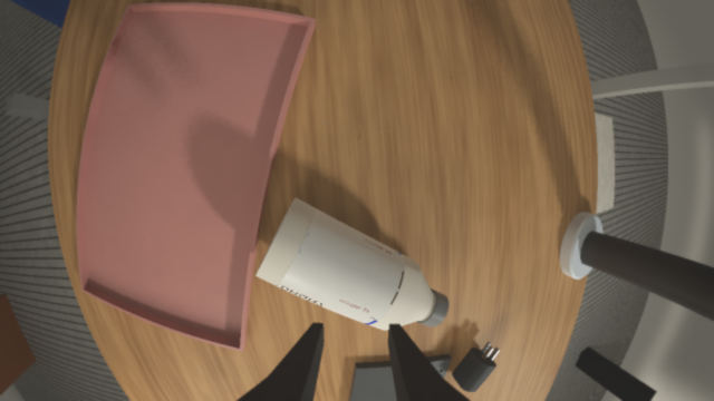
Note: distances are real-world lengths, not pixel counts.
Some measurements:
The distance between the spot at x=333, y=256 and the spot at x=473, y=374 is 22.0 centimetres.
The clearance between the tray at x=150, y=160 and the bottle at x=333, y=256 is 0.7 centimetres.
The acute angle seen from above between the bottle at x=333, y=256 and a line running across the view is 30 deg.
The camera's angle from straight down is 13 deg.
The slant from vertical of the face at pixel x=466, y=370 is 1 deg.
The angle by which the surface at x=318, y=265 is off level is 9 deg.
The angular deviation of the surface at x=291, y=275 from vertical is 72 deg.
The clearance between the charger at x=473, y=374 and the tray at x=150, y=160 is 22.7 centimetres.
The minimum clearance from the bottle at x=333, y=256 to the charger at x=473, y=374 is 10.2 centimetres.
